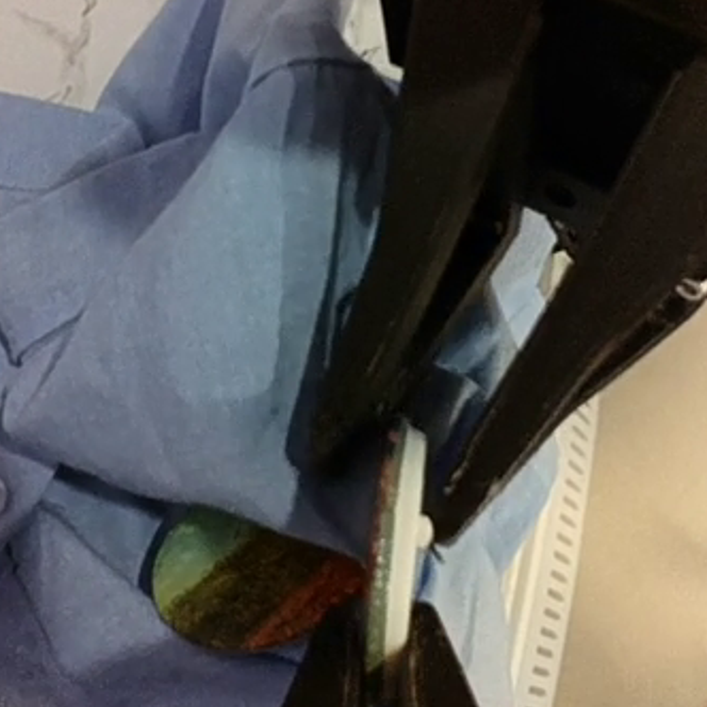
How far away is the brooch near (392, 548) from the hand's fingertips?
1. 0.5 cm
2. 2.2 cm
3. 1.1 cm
2
